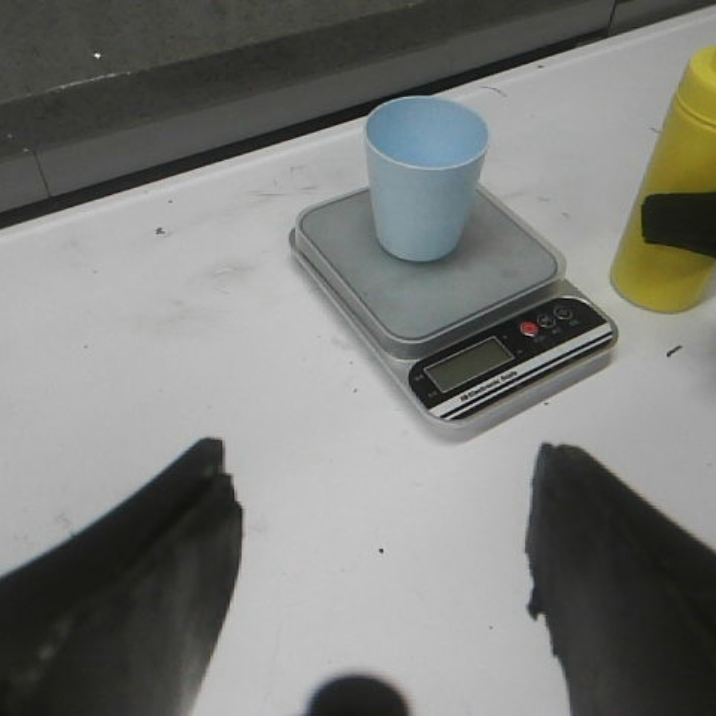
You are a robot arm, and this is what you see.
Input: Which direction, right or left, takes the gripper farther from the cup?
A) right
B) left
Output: B
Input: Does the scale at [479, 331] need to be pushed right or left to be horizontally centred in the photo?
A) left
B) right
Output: A
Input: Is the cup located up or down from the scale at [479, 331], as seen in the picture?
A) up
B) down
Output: A
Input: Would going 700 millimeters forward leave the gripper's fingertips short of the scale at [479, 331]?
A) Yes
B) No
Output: B
